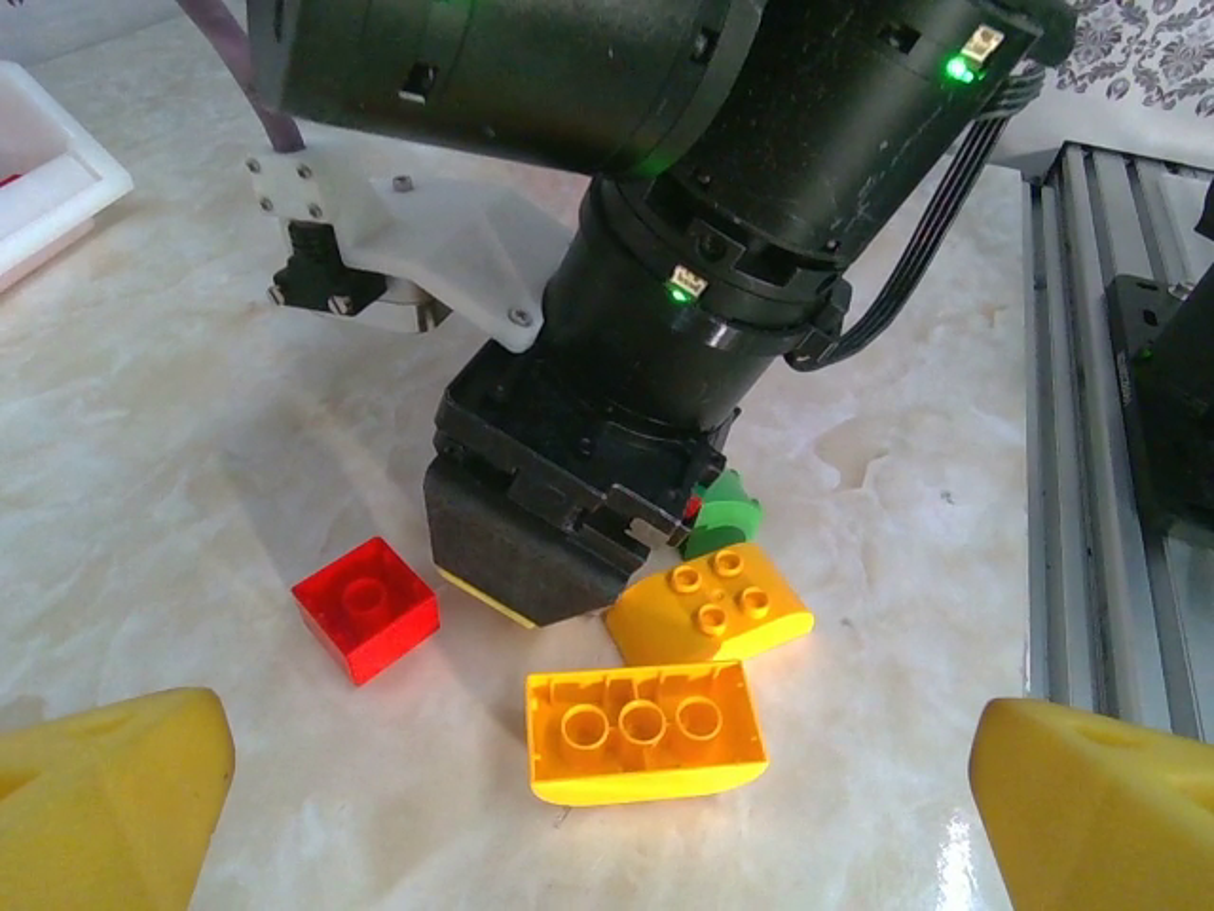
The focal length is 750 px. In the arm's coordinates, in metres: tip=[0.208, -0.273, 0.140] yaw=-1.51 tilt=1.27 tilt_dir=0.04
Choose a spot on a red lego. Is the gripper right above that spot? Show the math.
Red lego: at (368, 608)
Spot straight below the gripper: below the picture
Offset right in the picture ≈ -0.064 m
Offset up in the picture ≈ 0.090 m
Picture right, in the arm's axes = (cos(yaw), sin(yaw)) = (cos(-1.51), sin(-1.51)) = (0.061, -0.998)
Picture up, in the arm's axes = (-sin(yaw), cos(yaw)) = (0.998, 0.061)
Move = offset right × picture right + offset up × picture up = -0.064 × (0.061, -0.998) + 0.090 × (0.998, 0.061) = (0.086, 0.069) m
Target = tip + move = (0.208, -0.273) + (0.086, 0.069) = (0.294, -0.204) m
Distance to move = √(0.086² + 0.069²) = 0.110 m
Lined up (within 0.02 m)? 0.110 ≥ 0.02, so no
